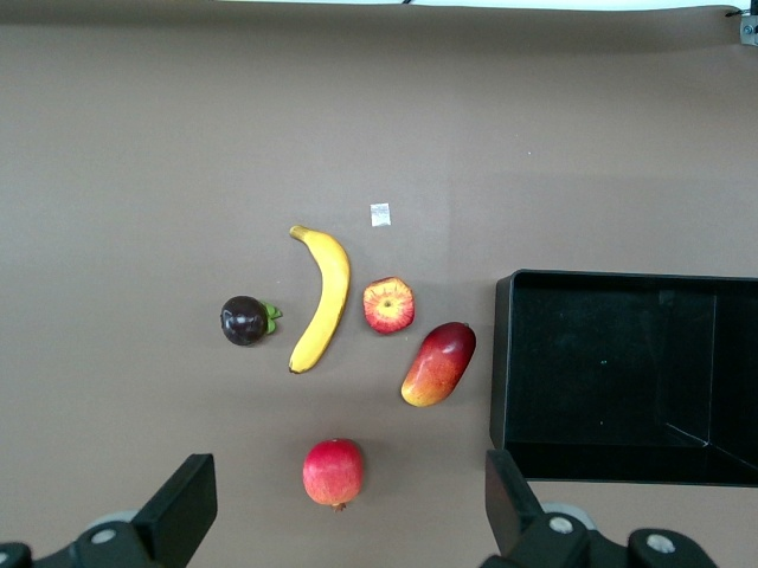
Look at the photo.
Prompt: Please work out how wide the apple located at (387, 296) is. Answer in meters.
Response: roughly 0.061 m

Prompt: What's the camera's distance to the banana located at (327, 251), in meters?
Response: roughly 0.583 m

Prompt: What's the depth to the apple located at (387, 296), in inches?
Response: roughly 21.8 in

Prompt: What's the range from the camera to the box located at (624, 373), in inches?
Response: roughly 24.2 in

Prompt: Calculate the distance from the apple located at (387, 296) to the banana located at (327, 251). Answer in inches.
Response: roughly 3.9 in

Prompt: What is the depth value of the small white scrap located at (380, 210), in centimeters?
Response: roughly 60.9 cm

